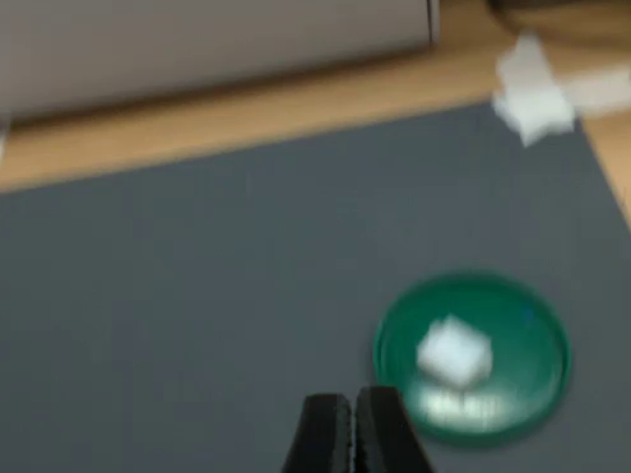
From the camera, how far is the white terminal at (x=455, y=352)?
33.6 cm.
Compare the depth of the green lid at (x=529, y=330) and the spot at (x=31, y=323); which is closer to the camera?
The green lid at (x=529, y=330).
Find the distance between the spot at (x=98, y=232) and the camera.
44.1 cm.
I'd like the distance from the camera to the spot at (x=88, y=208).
45.5 cm.
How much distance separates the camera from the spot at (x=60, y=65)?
49.5 cm.
